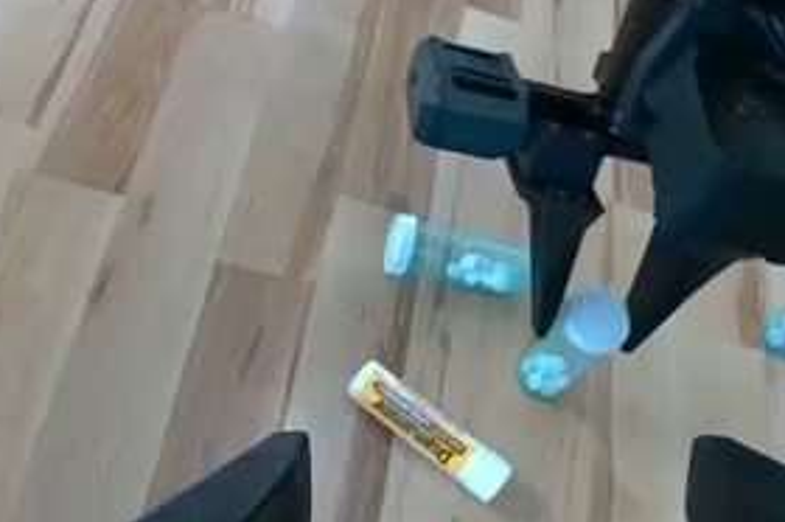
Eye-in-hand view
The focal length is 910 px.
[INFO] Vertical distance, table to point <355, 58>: 0 mm
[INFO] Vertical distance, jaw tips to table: 248 mm
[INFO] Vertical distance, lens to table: 348 mm
